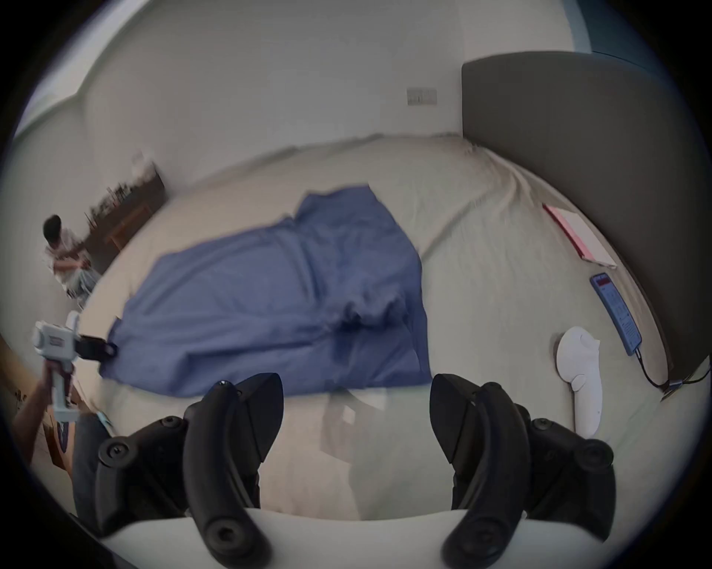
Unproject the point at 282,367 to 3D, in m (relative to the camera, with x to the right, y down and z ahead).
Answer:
(-0.080, 0.089, 0.210)

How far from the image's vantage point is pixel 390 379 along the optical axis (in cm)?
19.1

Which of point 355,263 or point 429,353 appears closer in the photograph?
point 429,353

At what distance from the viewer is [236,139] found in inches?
39.50

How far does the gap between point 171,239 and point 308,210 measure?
0.52 metres

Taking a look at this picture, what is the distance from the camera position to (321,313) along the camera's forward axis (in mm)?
247

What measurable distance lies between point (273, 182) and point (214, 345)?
0.63 m

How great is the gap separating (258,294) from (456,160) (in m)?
0.76

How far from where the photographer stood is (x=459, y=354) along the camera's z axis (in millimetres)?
200

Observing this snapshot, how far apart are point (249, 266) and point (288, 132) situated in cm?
114.2

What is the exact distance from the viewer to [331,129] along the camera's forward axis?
1.02 metres

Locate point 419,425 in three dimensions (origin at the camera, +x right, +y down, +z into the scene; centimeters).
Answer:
(5.8, 12.8, 16.0)

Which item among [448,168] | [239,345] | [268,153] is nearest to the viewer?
[239,345]

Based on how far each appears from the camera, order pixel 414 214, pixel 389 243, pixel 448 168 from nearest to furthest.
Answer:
pixel 389 243
pixel 414 214
pixel 448 168

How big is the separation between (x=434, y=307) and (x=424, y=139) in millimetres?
1078

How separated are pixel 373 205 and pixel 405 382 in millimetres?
337

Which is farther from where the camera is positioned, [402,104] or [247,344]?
[402,104]

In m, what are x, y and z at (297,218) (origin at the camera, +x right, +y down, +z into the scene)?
(-0.121, -0.140, 0.414)

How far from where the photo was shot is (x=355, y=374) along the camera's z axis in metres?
0.20

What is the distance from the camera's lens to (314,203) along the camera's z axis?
1.431 ft

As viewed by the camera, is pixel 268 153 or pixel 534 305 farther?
pixel 268 153

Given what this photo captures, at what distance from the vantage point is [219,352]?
0.23 meters

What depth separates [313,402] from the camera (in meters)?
0.19
